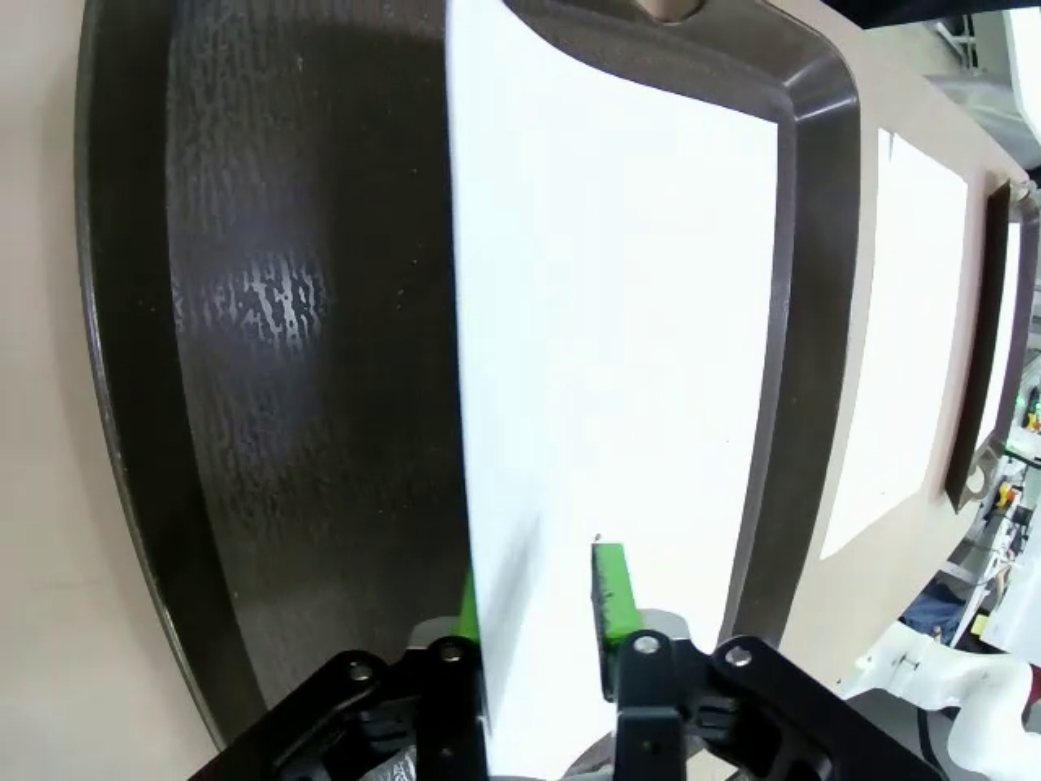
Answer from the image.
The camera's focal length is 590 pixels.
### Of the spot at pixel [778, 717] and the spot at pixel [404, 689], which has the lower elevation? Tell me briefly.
It's the spot at pixel [404, 689].

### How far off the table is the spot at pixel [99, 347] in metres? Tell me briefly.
Its height is 0.027 m.

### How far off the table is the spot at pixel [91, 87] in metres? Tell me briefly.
Its height is 0.025 m.

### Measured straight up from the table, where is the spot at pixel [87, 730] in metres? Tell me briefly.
It's 0.000 m up.

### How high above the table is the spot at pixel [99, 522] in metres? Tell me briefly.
Its height is 0.000 m.

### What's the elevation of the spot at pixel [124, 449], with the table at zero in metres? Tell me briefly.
It's 0.026 m up.

